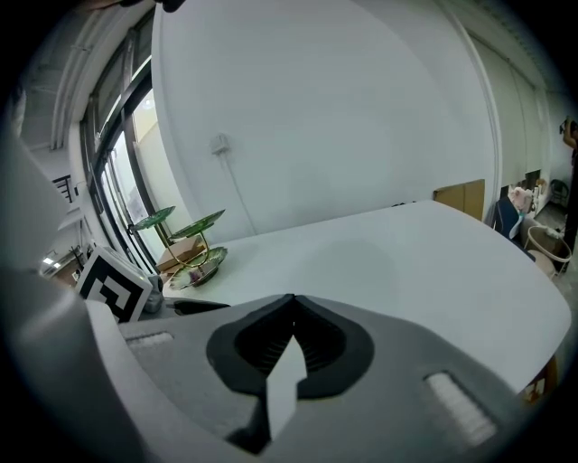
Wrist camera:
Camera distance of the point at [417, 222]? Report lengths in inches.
I'd estimate 12.6 inches.

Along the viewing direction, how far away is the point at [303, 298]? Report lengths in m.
Maybe 0.097 meters.

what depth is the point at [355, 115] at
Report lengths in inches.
18.5 inches.

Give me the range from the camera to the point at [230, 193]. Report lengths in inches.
The depth is 26.9 inches.

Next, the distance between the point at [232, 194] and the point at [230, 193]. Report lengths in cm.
I'd say 1.4 centimeters.

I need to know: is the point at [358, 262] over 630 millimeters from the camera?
No.

